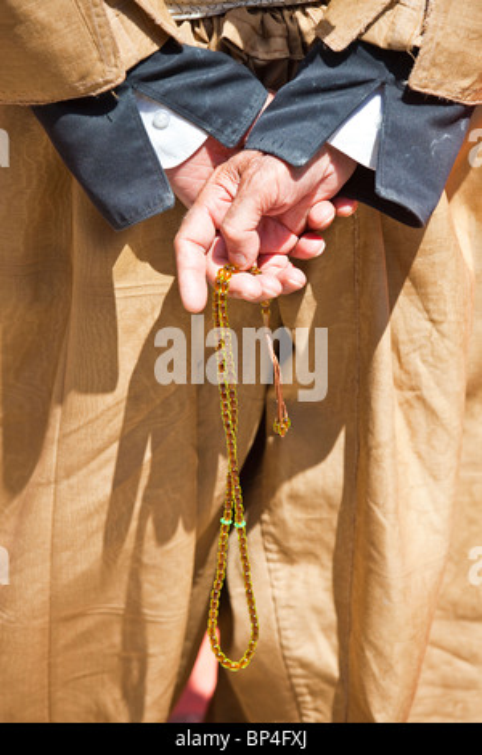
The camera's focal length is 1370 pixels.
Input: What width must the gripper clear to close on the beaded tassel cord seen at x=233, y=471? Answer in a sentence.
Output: I'd put it at 4 cm.
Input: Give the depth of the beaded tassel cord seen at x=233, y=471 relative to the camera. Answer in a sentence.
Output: The depth is 90 cm.
